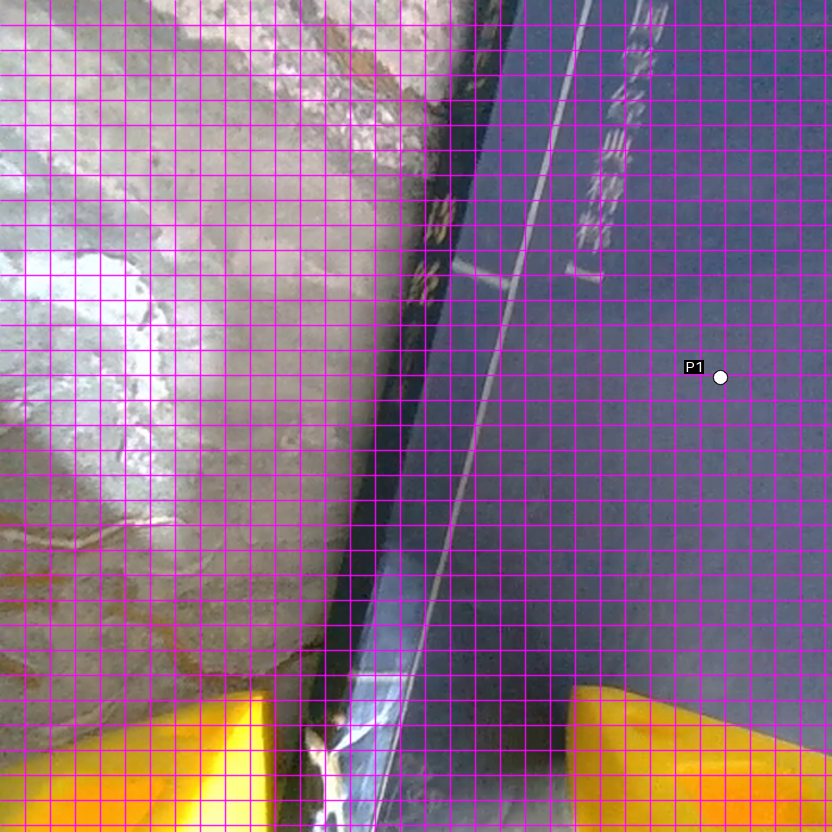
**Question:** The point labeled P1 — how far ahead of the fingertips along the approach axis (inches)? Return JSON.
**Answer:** {"answer_in": 1.2}

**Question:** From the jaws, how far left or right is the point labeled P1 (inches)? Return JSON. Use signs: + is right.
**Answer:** {"right_in": 1.7}

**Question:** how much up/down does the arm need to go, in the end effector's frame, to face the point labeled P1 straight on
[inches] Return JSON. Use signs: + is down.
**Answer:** {"down_in": -1.4}

